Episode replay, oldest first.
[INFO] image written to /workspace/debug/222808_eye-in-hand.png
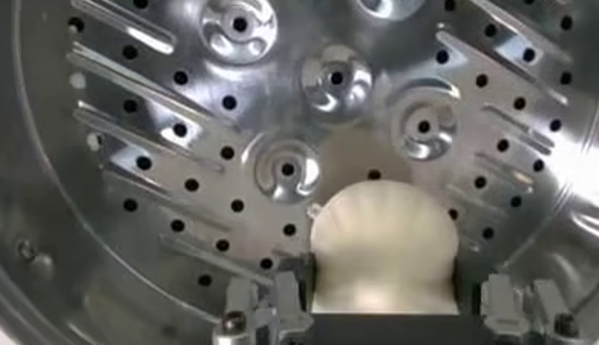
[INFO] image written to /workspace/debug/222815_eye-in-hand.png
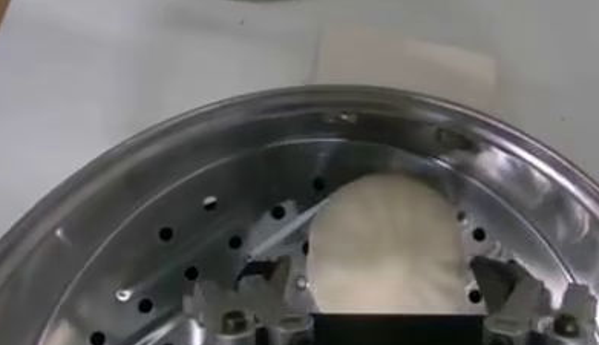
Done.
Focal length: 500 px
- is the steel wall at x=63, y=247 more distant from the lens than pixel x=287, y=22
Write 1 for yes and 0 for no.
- 0
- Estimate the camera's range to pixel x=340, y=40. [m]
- 0.423 m from the camera.
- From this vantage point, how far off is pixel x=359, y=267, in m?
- Depth: 0.210 m.
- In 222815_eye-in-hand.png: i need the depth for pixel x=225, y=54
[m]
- I'd estimate 0.426 m.
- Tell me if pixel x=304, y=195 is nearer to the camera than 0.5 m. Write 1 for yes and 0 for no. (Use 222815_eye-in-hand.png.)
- 1
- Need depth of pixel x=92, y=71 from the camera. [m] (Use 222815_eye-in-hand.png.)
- That's 0.426 m.
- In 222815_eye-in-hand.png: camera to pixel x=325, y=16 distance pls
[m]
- Its depth is about 0.430 m.
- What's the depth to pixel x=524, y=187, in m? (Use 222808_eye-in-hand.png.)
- Around 0.254 m.
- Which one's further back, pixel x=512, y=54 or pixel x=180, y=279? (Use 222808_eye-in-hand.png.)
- The farther one is pixel x=180, y=279.
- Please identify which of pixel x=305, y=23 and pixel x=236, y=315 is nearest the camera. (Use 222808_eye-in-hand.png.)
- Looks like pixel x=236, y=315.
